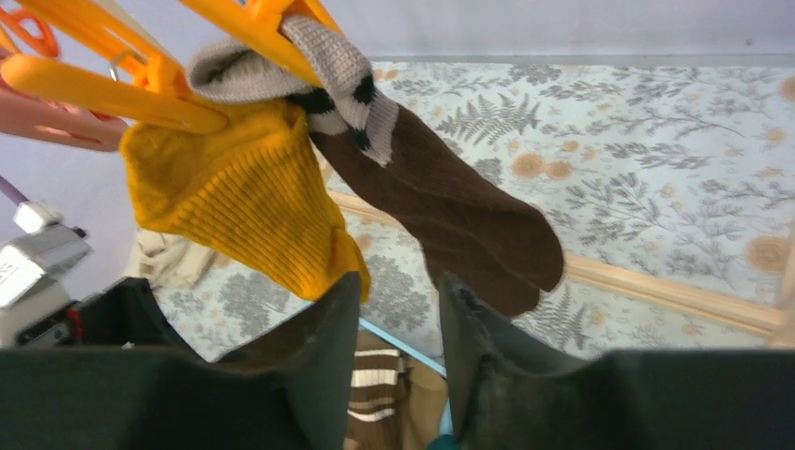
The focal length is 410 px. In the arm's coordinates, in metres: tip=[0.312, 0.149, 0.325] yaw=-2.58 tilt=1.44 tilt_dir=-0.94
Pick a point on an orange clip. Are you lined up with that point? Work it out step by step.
Orange clip: pixel (249, 22)
Where the gripper would land if it went straight down: (544, 403)
Gap right in the image ≈ 0.001 m
Gap up in the image ≈ 0.035 m
Image right, in the arm's axes = (cos(yaw), sin(yaw)) = (cos(-2.58), sin(-2.58)) = (-0.846, -0.533)
Image up, in the arm's axes = (-sin(yaw), cos(yaw)) = (0.533, -0.846)
Move = gap right × image right + gap up × image up = 0.001 × (-0.846, -0.533) + 0.035 × (0.533, -0.846) = (0.018, -0.030) m
New position = tip + move = (0.312, 0.149) + (0.018, -0.030) = (0.330, 0.119) m
Distance to move = √(0.018² + (-0.030)²) = 0.035 m
Lined up (within 0.02 m)? 0.035 ≥ 0.02, so no
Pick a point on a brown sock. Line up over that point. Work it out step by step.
Brown sock: pixel (487, 238)
Where the gripper would land if it went straight down: (544, 403)
Gap right in the image ≈ 0.025 m (measured parallel to the ground, though from here the point appears left of the landing spot)
Gap up in the image ≈ 0.034 m
Image right, in the arm's axes = (cos(yaw), sin(yaw)) = (cos(-2.58), sin(-2.58)) = (-0.846, -0.533)
Image up, in the arm's axes = (-sin(yaw), cos(yaw)) = (0.533, -0.846)
Move = gap right × image right + gap up × image up = 0.025 × (-0.846, -0.533) + 0.034 × (0.533, -0.846) = (-0.003, -0.042) m
New position = tip + move = (0.312, 0.149) + (-0.003, -0.042) = (0.309, 0.107) m
Distance to move = √((-0.003)² + (-0.042)²) = 0.042 m
Already lined up (within 0.02 m)? 0.042 ≥ 0.02, so no
